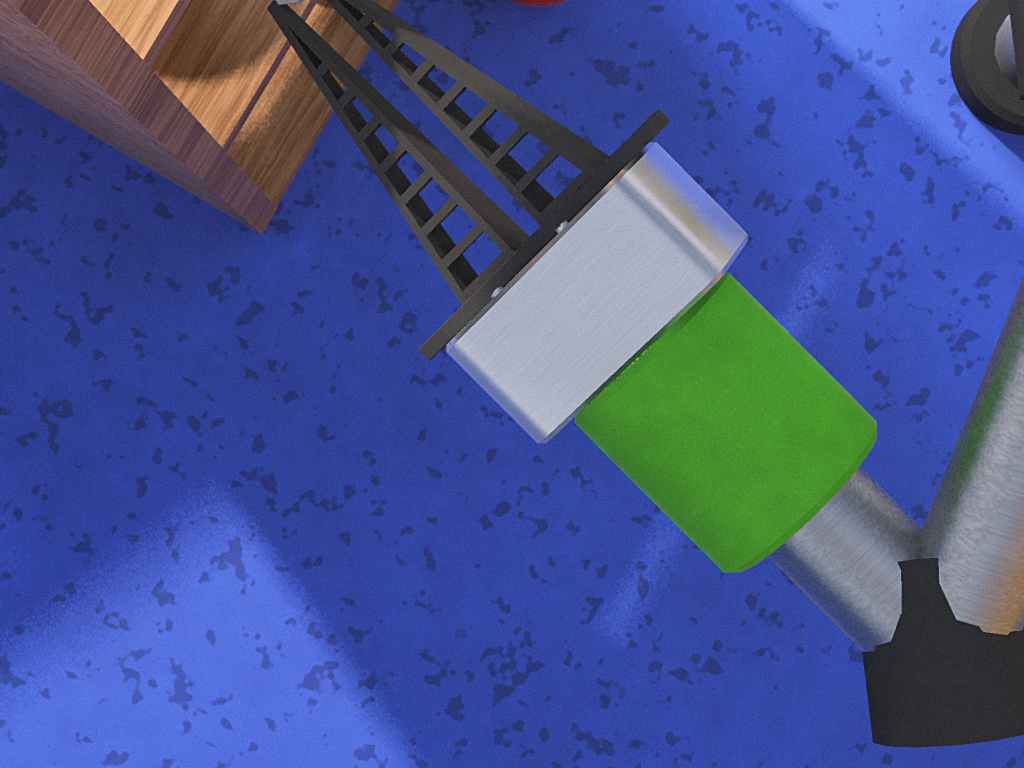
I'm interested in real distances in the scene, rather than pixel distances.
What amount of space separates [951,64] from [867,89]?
43 millimetres

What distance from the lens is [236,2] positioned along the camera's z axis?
3.068 feet

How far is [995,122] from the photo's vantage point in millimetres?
1137

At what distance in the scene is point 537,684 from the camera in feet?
3.750

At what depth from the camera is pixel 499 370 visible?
781 millimetres

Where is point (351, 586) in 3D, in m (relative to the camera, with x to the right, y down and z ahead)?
(-0.081, 0.102, 1.144)

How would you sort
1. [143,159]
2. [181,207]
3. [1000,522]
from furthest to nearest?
[181,207] > [143,159] > [1000,522]

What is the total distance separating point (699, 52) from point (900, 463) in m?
0.231

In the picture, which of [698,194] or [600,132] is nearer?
[698,194]

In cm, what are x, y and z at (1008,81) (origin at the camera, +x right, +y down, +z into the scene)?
(24.4, -14.8, 111.9)

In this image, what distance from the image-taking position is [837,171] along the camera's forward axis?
3.780 ft

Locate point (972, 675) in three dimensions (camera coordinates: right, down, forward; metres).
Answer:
(0.155, 0.098, 0.769)

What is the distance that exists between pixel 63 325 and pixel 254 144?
13.3cm

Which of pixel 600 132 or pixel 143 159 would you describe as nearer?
pixel 143 159

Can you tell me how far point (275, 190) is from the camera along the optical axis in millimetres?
1136

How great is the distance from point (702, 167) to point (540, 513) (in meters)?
0.193

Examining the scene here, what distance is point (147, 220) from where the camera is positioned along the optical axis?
3.775 ft

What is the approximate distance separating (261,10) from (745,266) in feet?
1.057

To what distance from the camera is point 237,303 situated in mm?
1149

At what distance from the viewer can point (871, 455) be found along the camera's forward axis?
3.764 feet

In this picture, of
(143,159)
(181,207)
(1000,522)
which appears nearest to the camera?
(1000,522)

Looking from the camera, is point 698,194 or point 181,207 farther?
point 181,207
